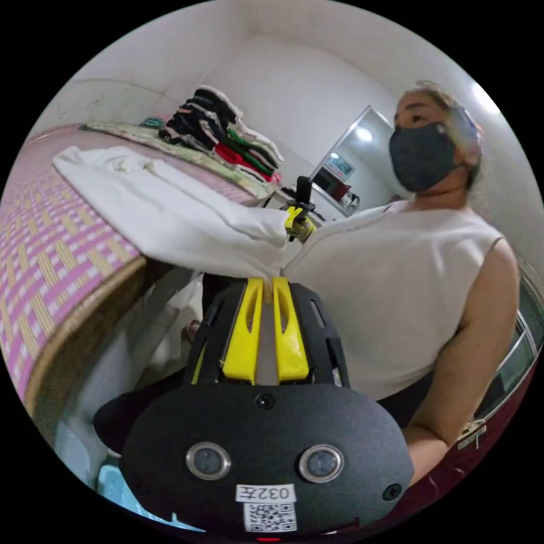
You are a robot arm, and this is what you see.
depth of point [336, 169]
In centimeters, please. Approx. 280.4 centimeters.
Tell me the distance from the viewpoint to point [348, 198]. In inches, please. Approx. 118.0 inches.
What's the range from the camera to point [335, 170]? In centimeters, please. Approx. 281.4 centimeters.
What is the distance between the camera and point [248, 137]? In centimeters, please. Approx. 58.8 centimeters.
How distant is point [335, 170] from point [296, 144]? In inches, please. Approx. 77.4 inches.
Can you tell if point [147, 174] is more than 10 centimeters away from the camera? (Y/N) Y.
